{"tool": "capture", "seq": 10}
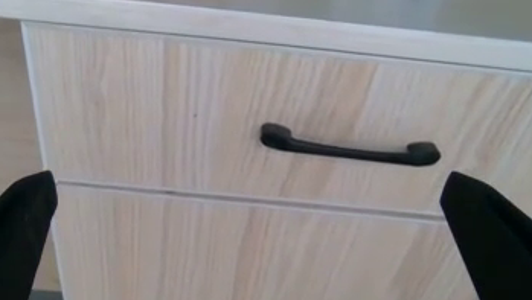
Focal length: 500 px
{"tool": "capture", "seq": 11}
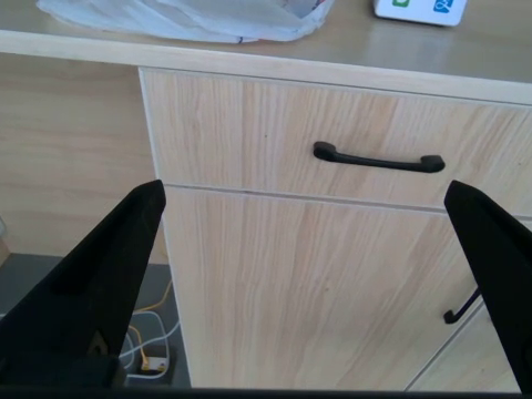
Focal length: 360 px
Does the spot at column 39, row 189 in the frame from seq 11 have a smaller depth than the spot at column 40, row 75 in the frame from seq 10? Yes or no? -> No
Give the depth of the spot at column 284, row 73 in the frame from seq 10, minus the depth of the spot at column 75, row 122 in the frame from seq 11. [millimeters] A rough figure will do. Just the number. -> -598
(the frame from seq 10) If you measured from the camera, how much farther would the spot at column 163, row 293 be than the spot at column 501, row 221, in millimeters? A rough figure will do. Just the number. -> 357
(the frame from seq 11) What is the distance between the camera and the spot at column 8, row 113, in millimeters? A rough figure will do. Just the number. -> 929
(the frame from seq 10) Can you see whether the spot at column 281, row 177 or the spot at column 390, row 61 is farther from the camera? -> spot at column 281, row 177
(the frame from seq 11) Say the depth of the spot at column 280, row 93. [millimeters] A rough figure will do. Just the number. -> 322
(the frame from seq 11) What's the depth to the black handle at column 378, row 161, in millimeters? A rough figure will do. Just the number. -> 343
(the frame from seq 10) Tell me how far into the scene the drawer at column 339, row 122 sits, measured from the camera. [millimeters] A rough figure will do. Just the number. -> 364
